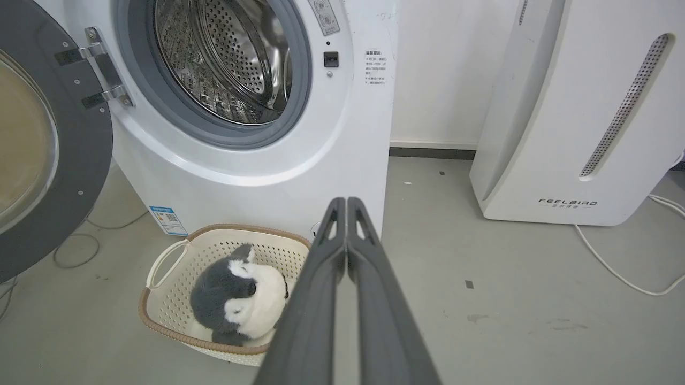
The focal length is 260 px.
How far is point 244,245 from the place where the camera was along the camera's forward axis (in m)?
0.603

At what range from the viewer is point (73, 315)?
0.601 metres

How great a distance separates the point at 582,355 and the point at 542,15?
663 millimetres

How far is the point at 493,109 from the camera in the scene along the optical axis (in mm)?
709

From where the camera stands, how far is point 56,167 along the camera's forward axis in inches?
15.94

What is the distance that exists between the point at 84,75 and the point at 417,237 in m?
0.796

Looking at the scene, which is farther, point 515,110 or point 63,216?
point 515,110

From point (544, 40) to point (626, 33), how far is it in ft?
0.401

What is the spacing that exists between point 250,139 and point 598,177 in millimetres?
799

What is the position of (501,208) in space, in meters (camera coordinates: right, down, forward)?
(0.446, 0.051, 0.730)

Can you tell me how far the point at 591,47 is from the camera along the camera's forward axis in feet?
1.445

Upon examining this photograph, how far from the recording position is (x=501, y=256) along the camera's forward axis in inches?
26.77

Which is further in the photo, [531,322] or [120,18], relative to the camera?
[531,322]

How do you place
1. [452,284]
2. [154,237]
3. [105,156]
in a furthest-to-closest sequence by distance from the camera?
1. [154,237]
2. [452,284]
3. [105,156]

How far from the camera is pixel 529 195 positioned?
0.677 meters

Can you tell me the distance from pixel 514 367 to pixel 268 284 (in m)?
0.495

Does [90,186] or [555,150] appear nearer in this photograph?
[90,186]

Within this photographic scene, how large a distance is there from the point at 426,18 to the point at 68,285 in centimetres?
124.1

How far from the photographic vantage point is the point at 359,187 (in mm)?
531

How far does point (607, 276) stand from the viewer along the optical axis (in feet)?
2.016

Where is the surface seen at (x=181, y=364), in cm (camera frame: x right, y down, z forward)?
(-32.3, 35.4, 51.6)

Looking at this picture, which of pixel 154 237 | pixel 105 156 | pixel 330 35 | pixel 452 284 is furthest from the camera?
pixel 154 237

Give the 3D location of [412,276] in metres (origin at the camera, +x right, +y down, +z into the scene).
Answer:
(0.176, 0.214, 0.651)
